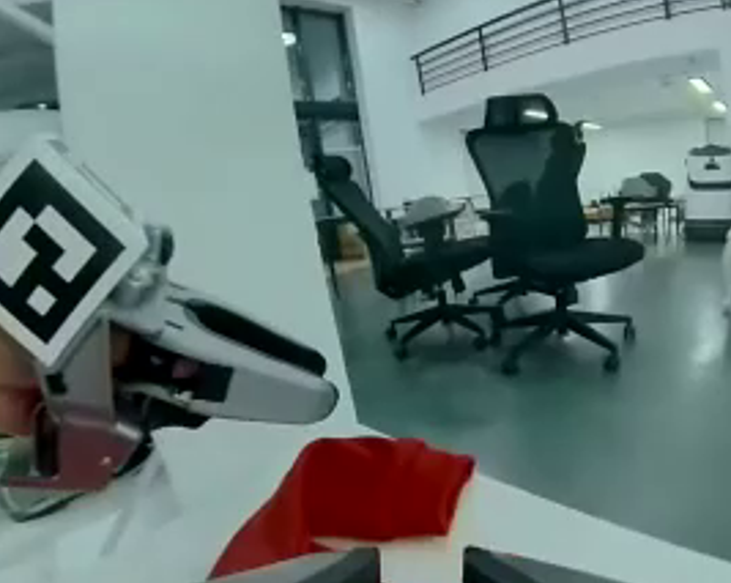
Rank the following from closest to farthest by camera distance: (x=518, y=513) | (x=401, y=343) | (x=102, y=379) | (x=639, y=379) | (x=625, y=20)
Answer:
(x=102, y=379), (x=518, y=513), (x=639, y=379), (x=401, y=343), (x=625, y=20)

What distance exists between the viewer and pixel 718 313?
5.607 ft

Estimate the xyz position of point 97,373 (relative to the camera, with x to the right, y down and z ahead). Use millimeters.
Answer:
(-116, 32, 163)

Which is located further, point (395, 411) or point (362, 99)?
point (362, 99)

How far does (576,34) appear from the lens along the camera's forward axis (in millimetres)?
4866

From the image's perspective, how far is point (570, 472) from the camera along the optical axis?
929mm

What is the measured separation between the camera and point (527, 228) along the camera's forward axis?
1.681m

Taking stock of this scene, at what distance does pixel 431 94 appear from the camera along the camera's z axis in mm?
6653

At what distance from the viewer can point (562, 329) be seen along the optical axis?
64.84 inches

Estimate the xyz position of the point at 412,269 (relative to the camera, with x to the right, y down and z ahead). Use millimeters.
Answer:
(224, -108, 2005)

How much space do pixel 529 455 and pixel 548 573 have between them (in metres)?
1.138

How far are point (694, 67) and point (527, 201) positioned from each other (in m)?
5.004

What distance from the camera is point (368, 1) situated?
6260 millimetres

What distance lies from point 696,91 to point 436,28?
4.118 metres

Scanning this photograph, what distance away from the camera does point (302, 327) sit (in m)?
0.530

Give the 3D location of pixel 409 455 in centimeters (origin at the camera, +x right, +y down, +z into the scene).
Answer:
(3.1, 12.1, 28.7)

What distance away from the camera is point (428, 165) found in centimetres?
687.2

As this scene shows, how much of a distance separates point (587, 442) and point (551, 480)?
205 mm

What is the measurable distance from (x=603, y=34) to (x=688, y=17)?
1.120 meters

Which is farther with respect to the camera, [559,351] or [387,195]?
[387,195]

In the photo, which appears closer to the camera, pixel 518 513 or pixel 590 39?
pixel 518 513

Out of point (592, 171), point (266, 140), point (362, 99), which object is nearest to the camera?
point (266, 140)

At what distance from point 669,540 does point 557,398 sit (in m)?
0.703
